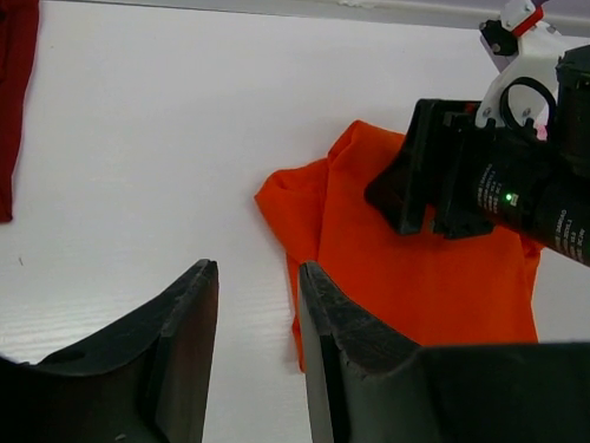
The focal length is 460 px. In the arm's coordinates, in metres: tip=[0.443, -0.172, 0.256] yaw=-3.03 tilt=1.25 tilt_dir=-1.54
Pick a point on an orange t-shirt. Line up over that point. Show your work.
Orange t-shirt: at (443, 292)
Spot straight below the gripper: (203, 339)
Gap right in the picture: about 0.197 m
Gap up in the picture: about 0.037 m
Picture right, in the arm's axes = (cos(yaw), sin(yaw)) = (cos(-3.03), sin(-3.03)) = (-0.994, -0.111)
Picture up, in the arm's axes = (-sin(yaw), cos(yaw)) = (0.111, -0.994)
Move = gap right * picture right + gap up * picture up = 0.197 * (-0.994, -0.111) + 0.037 * (0.111, -0.994) = (-0.192, -0.059) m
New position = tip + move = (0.443, -0.172) + (-0.192, -0.059) = (0.251, -0.231) m
Distance to move = sqrt((-0.192)^2 + (-0.059)^2) = 0.201 m
Already lined up (within 0.02 m)? 0.201 >= 0.02, so no
